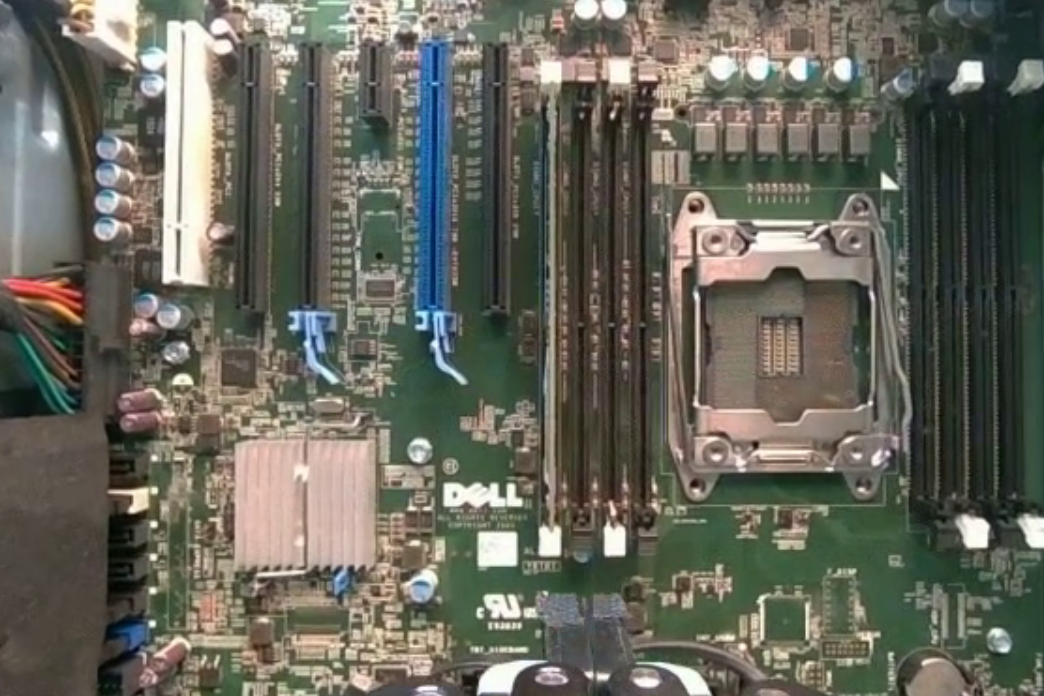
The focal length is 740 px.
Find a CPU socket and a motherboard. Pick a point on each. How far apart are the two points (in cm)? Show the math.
CPU socket: pixel (785, 340), depth ≈ 25.0 cm
Motherboard: pixel (417, 531), depth ≈ 24.8 cm
Gap in the image plane ≈ 14.0 cm
Depth gap = 25.0 - 24.8 = 0.2 cm
Straight-line distance = √(gap in the image plane² + depth gap²) = √(14.0² + 0.2²) = 14.0 cm
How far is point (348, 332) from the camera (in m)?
0.252
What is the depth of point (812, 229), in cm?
25.0
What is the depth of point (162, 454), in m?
0.250
